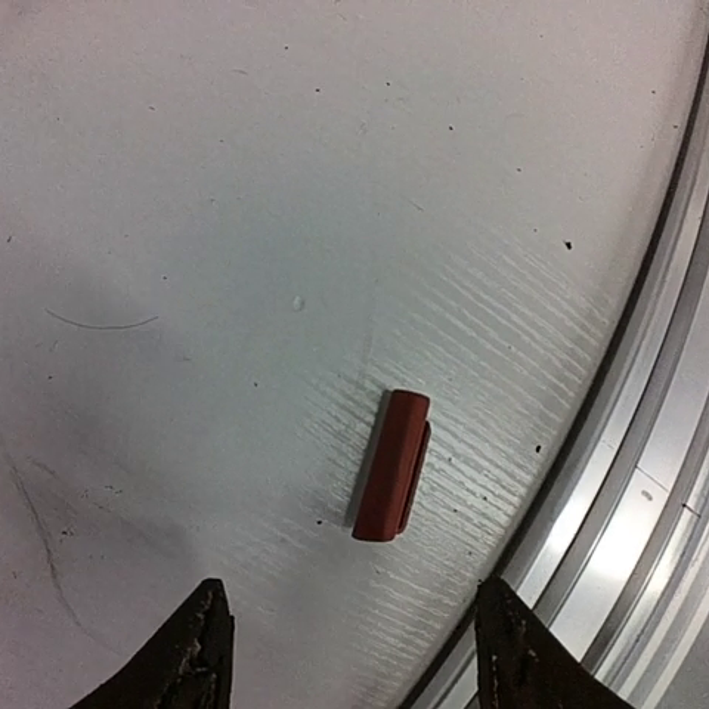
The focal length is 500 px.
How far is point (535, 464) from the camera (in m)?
0.148
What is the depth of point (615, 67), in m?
0.181
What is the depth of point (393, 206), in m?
0.151
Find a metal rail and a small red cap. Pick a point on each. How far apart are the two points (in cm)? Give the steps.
Metal rail: at (705, 429), depth ≈ 15.0 cm
Small red cap: at (392, 464), depth ≈ 13.5 cm
Offset across the image ≈ 11.5 cm
Depth offset = 15.0 - 13.5 = 1.5 cm
Distance = sqrt(offset across the image^2 + depth offset^2) = sqrt(11.5^2 + 1.5^2) = 11.6 cm
